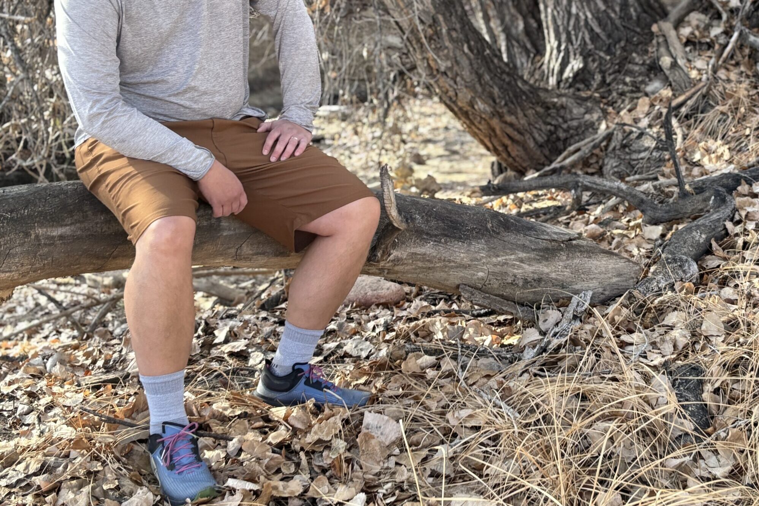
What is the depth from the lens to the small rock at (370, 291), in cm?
353.9
